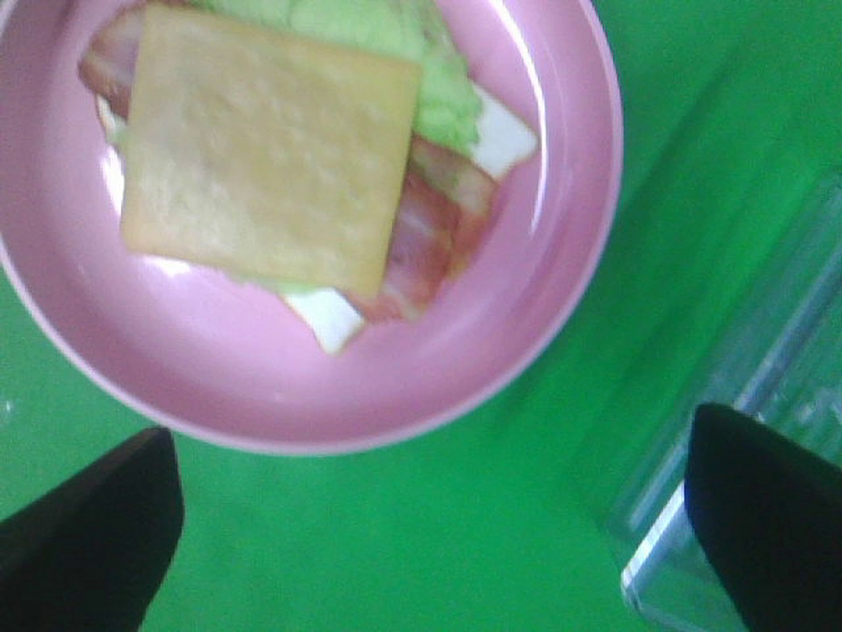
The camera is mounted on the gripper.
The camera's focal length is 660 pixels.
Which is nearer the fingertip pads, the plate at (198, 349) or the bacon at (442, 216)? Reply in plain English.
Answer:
Looking at the plate and the bacon at (442, 216), the one closer to the robot's fingers is the bacon.
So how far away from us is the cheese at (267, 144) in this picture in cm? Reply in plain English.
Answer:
In this image, the depth of the cheese at (267, 144) is roughly 22.3 cm.
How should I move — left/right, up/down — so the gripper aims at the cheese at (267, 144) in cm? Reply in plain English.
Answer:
Aiming the tool tip at the cheese at (267, 144) without moving forward requires 4.9 cm to the left and 3.9 cm up.
